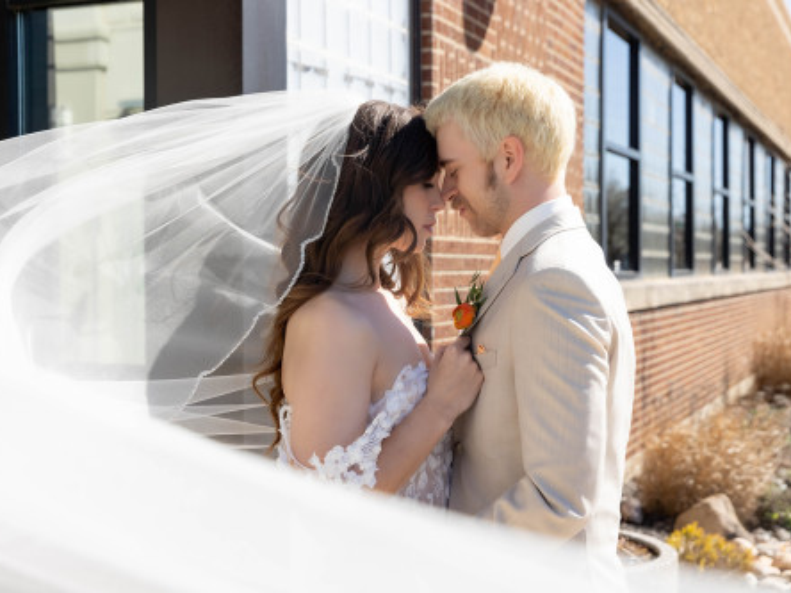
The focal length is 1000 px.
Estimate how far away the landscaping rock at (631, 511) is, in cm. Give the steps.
Edge pixels: (631, 497), (631, 524)
True span: about 19.9 cm
Apparent span = 524 - 497 = 27 px
Depth = focal length * true span / apparent span = 1000 * 19.9 / 27 = 737.0 cm
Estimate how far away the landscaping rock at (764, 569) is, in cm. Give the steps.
Edge pixels: (752, 568), (780, 570)
True span: about 17.7 cm
Apparent span = sqrt((780 - 752)^2 + (570 - 568)^2) = 28 px
Depth = focal length * true span / apparent span = 1000 * 17.7 / 28 = 632.1 cm
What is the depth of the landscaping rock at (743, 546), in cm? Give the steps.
Edge pixels: (732, 539), (757, 554)
True span: about 19.3 cm
Apparent span = sqrt((757 - 732)^2 + (554 - 539)^2) = 29 px
Depth = focal length * true span / apparent span = 1000 * 19.3 / 29 = 665.5 cm
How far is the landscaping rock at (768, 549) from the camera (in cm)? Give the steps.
Edge pixels: (756, 549), (785, 547)
True span: about 19.5 cm
Apparent span = sqrt((785 - 756)^2 + (549 - 547)^2) = 29 px
Depth = focal length * true span / apparent span = 1000 * 19.5 / 29 = 672.4 cm
